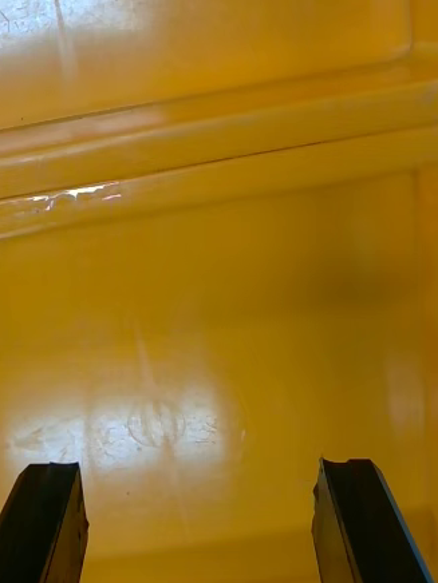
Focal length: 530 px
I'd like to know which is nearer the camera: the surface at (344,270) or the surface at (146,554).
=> The surface at (344,270) is nearer.
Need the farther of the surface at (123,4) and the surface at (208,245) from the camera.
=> The farther one is the surface at (208,245).
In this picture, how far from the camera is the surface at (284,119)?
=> Somewhere near 6.9 inches.
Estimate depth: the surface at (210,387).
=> The depth is 11.7 inches.
